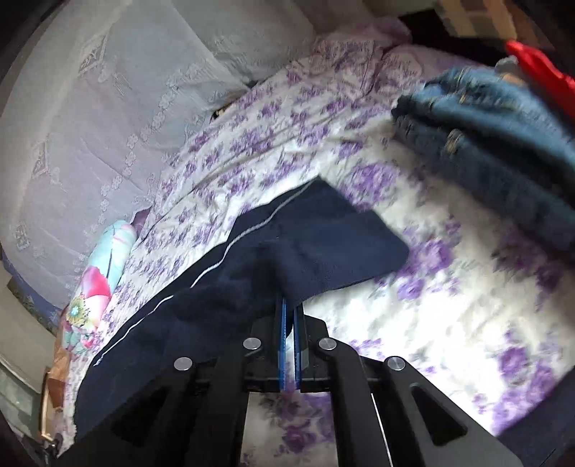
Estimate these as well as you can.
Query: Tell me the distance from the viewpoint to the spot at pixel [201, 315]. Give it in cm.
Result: 17.4 cm
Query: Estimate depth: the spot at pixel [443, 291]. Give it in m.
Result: 0.092 m
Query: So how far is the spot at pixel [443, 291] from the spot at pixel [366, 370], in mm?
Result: 60 mm
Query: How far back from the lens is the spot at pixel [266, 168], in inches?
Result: 13.1 in
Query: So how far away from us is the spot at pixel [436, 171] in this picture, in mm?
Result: 136 mm
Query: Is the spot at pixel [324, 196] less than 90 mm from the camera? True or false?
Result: false
